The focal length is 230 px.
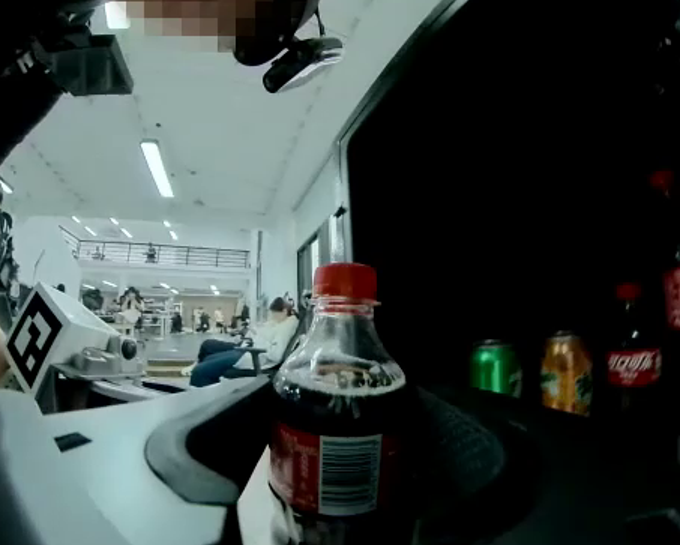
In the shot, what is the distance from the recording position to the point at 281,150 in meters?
2.596

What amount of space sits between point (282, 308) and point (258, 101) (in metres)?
2.034

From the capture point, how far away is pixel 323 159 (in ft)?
7.952

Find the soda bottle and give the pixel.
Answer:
(335,461)

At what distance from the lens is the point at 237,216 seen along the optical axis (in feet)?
12.386

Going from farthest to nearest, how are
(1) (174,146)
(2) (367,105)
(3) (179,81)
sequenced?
(1) (174,146)
(3) (179,81)
(2) (367,105)

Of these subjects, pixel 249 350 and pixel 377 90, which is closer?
pixel 377 90

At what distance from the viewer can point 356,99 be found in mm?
1650

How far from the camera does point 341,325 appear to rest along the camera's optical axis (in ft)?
0.338

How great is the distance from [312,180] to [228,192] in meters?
1.528

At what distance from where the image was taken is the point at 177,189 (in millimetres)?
2967

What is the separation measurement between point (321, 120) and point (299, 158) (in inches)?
26.24

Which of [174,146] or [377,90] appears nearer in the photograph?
[377,90]

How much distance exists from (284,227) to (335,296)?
346.2 centimetres

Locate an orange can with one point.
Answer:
(563, 371)

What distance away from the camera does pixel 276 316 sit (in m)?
1.972

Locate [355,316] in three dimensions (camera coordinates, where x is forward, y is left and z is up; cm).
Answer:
(10.4, -0.7, -2.0)

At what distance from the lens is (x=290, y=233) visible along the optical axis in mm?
3398

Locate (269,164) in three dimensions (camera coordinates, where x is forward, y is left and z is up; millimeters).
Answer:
(2821, 956, 1464)

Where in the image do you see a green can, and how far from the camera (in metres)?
[496, 368], 0.188 metres
